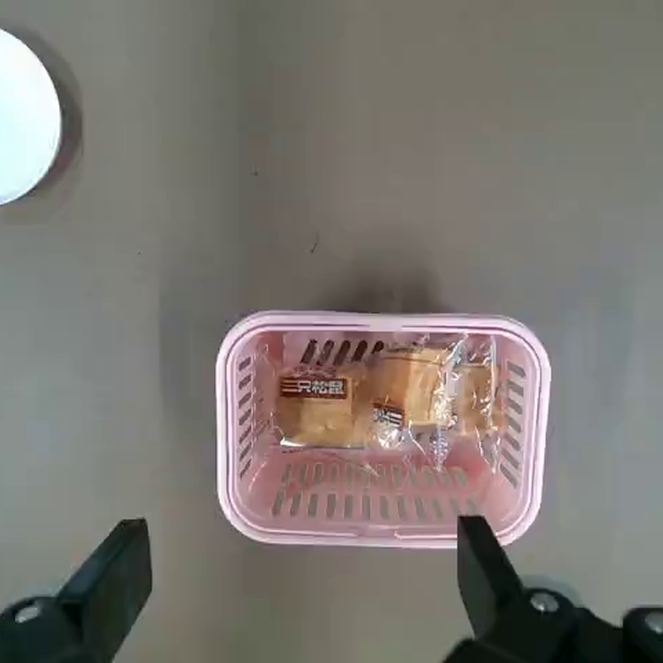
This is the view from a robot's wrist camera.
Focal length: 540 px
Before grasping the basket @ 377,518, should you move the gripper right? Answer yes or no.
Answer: yes
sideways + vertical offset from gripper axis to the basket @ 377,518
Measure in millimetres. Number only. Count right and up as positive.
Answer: [44, -153]
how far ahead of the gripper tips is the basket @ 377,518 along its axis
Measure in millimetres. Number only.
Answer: 319
